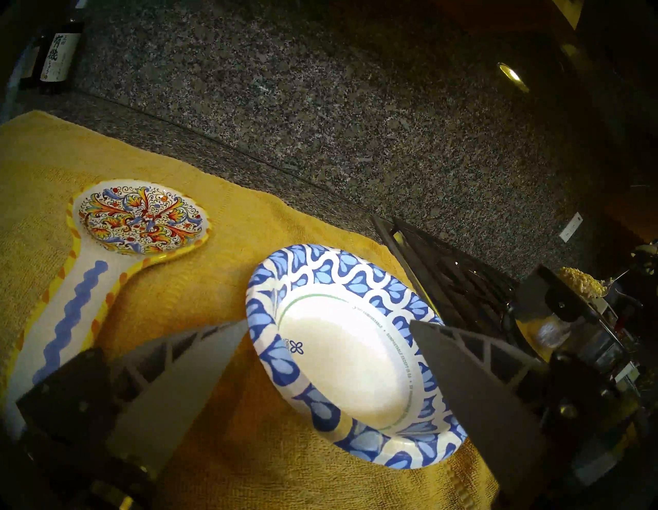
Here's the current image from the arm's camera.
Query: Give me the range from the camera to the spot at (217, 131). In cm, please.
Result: 47.9 cm.
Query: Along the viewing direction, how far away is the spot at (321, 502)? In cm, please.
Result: 10.3 cm.
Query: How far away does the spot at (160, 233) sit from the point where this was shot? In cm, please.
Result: 18.8 cm.
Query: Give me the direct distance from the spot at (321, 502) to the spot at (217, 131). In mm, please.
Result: 576 mm.
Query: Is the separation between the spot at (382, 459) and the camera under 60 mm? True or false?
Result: False.
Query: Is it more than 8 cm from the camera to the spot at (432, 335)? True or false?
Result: True.
